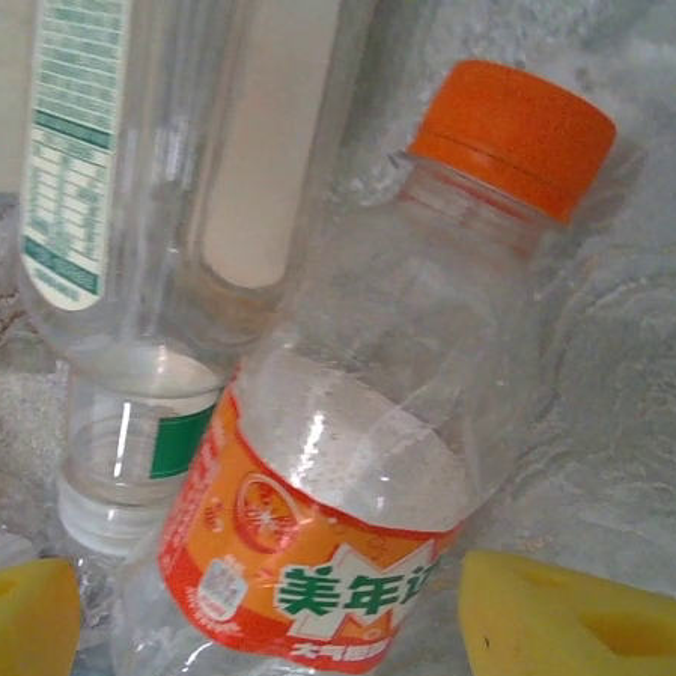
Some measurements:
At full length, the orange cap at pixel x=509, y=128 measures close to 1.1 inches.
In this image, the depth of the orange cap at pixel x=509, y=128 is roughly 3.5 inches.
